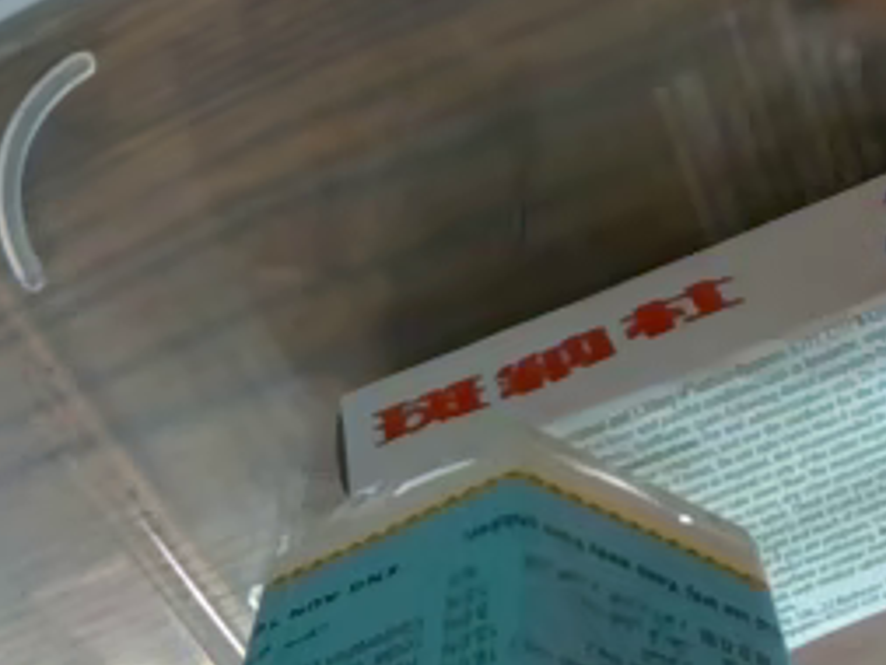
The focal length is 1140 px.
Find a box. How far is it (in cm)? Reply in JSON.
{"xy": [863, 379], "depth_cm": 13.4}
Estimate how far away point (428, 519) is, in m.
0.080
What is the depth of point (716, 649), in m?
0.077
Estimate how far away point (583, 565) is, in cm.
7.6
